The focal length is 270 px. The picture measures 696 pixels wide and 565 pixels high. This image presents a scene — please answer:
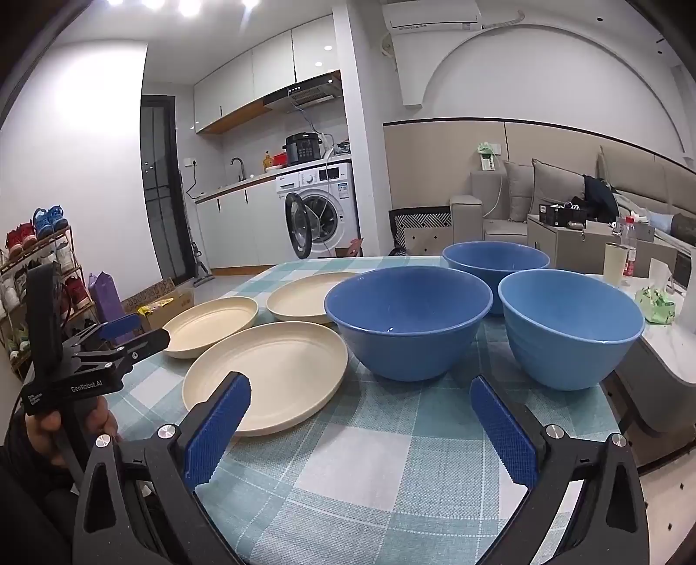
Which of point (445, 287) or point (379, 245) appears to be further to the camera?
point (379, 245)

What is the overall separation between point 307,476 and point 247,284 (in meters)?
0.560

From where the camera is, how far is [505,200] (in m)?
1.710

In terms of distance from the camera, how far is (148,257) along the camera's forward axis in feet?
4.583

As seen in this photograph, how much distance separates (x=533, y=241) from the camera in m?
1.007

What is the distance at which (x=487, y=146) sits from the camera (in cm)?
166.0

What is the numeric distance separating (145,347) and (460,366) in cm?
30.1

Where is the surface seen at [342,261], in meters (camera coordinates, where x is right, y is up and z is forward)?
(-0.049, 0.106, 0.713)

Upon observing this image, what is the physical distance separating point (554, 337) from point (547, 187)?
171.7 centimetres

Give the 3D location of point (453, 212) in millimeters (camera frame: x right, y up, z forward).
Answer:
(513, 493, 1361)

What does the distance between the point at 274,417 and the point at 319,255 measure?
1.815 meters

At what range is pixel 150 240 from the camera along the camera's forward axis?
1.387 metres

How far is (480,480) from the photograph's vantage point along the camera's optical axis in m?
0.145

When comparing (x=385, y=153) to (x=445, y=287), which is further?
(x=385, y=153)

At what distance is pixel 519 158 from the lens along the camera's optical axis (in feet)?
5.410

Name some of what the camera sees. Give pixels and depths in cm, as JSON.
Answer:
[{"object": "checked table", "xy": [357, 470], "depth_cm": 17.3}]

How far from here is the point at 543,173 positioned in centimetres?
125.1

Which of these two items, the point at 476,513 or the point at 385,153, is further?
the point at 385,153
